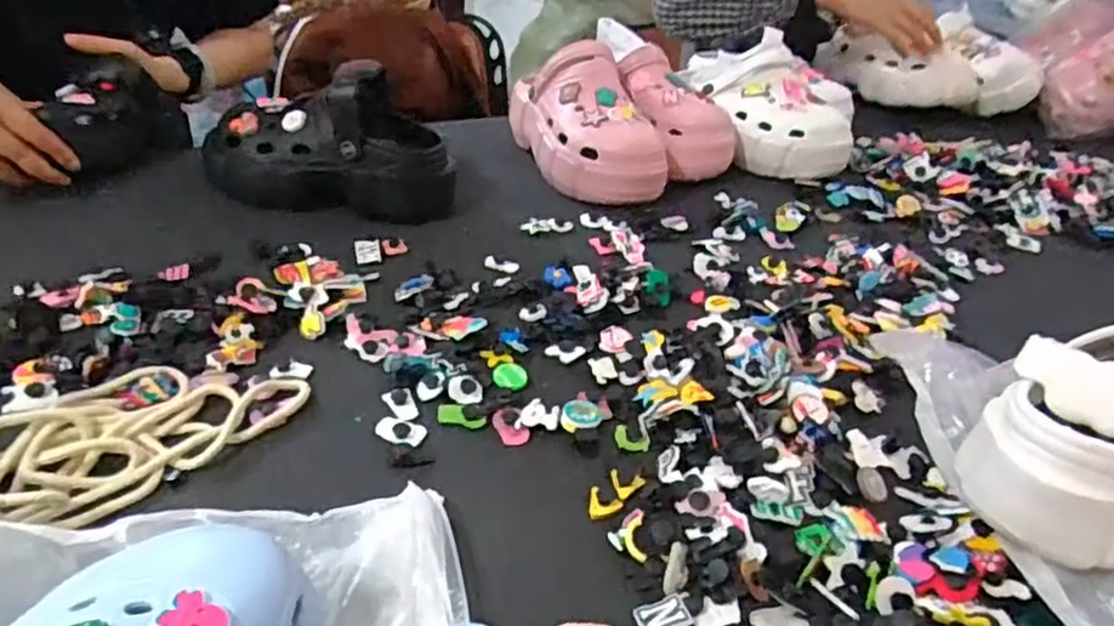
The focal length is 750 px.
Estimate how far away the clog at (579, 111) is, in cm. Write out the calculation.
Endpoints: (561, 49), (651, 201)
True size ~ 19.6 cm
Size in the image = sqrt((651 - 561)**2 + (201 - 49)**2) = 177 px
Depth = focal length * true size / size in the image = 750 * 19.6 / 177 = 83.1 cm
